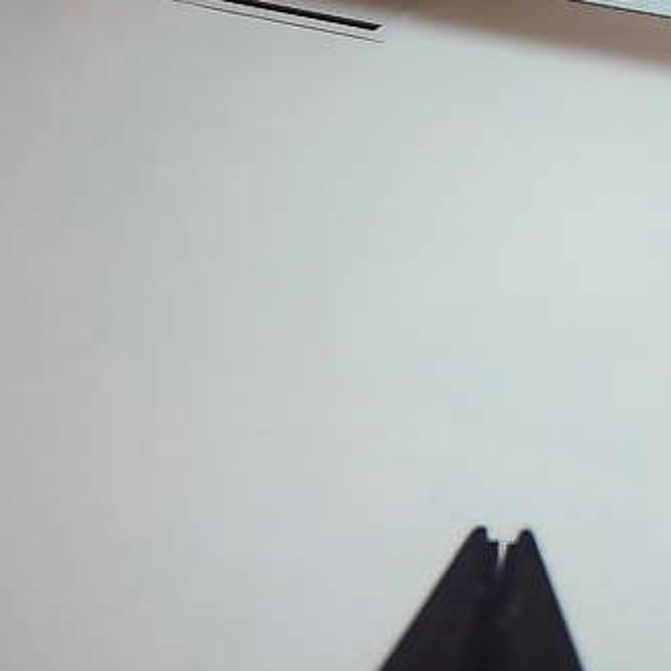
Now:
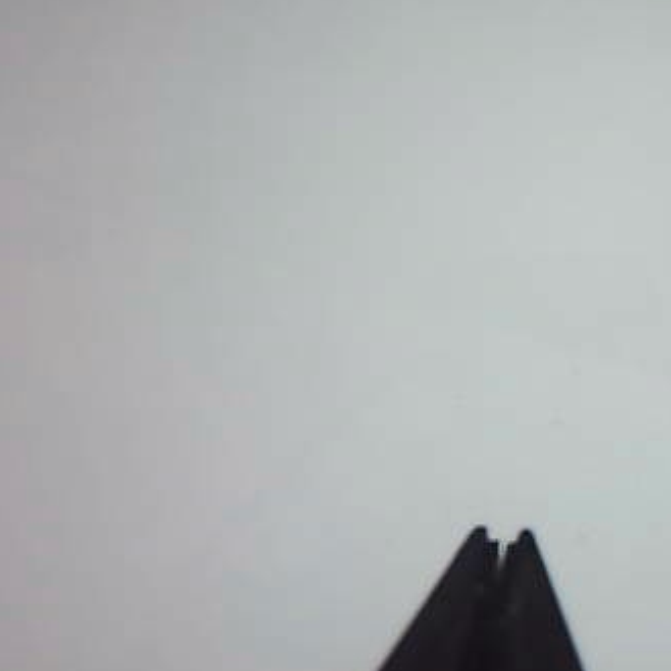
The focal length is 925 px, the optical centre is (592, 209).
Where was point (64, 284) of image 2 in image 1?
[54, 397]
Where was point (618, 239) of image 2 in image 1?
[587, 330]
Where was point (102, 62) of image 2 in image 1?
[88, 167]
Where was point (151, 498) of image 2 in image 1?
[141, 612]
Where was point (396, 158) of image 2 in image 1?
[373, 254]
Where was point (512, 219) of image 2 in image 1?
[485, 313]
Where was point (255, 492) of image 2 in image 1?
[240, 602]
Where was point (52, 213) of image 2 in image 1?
[41, 324]
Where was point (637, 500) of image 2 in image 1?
[605, 596]
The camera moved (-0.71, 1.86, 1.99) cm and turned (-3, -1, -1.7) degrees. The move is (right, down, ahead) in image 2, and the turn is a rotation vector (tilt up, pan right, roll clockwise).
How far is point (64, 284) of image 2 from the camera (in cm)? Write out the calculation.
Same point in image 1: (54, 397)
Lens distortion: small
With the camera's turn undone = (54, 397) rotated by (3, 1, 1.7) degrees = (75, 330)
Shift in y = 330 - 284 = 46 px
Pixels from centre = 330 - 209 = 121 px
Depth = (focal length * move down - pixels from centre * move ahead) / shift = (925 * 1.86 - 121 * 1.99) / 46 = (1720.5 - 240.79) / 46 = 1479.71 / 46 = 32.2 cm
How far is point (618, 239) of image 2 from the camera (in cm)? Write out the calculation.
Same point in image 1: (587, 330)
Lens distortion: small
With the camera's turn undone = (587, 330) rotated by (3, 1, 1.7) degrees = (600, 281)
Shift in y = 281 - 239 = 42 px
Pixels from centre = 281 - 209 = 72 px
Depth = (focal length * move down - pixels from centre * move ahead) / shift = (925 * 1.86 - 72 * 1.99) / 42 = (1720.5 - 143.28) / 42 = 1577.22 / 42 = 37.6 cm
